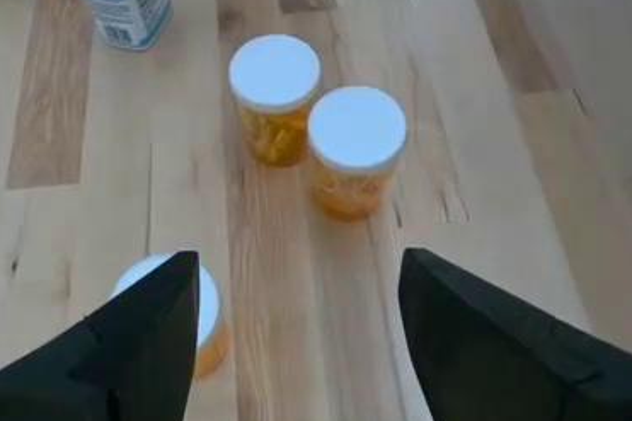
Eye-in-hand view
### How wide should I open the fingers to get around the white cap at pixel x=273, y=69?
Around 1.8 inches.

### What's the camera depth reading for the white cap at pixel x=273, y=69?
Around 10.9 inches.

